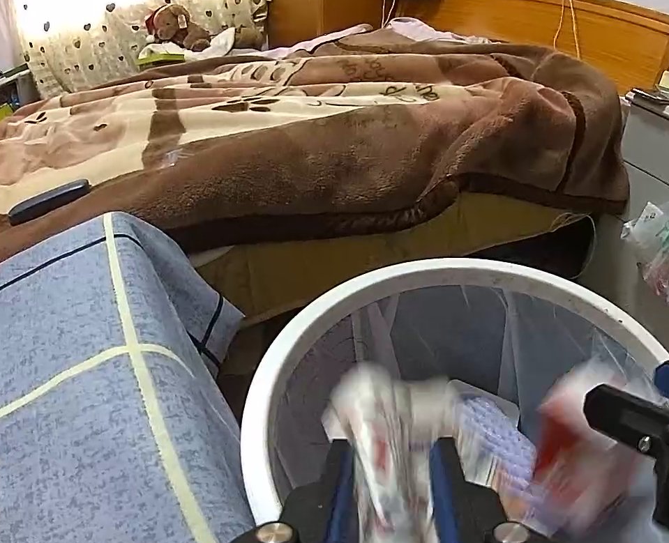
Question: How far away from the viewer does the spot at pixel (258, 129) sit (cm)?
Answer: 72 centimetres.

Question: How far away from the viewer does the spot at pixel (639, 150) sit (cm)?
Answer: 72 centimetres.

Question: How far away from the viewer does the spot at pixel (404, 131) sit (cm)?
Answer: 66 centimetres.

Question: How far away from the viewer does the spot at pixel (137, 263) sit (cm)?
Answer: 31 centimetres.

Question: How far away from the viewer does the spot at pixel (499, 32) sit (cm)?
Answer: 135 centimetres.

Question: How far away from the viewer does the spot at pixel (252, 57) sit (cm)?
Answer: 147 centimetres.

